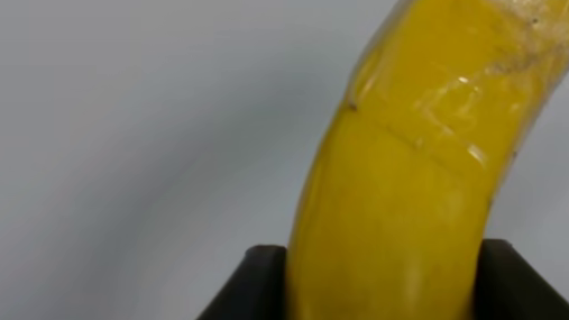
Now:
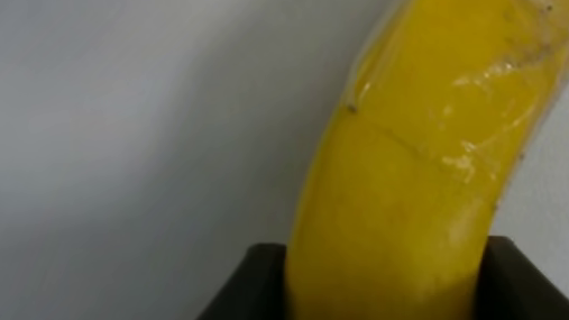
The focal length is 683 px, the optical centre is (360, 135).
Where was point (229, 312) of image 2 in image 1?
on the gripper
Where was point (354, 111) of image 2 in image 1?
moved
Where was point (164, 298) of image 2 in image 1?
out of view
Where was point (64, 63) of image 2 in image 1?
out of view
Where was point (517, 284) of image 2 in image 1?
on the gripper
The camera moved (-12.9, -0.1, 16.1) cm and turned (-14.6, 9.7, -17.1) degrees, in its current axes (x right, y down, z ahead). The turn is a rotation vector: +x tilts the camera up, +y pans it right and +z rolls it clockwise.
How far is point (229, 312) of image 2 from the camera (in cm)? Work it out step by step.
In image 1: it moves with the camera, so can't triangulate
Depth ≈ 9.4 cm
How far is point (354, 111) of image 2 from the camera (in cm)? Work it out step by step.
In image 1: it moved, so can't triangulate
Depth ≈ 9.7 cm
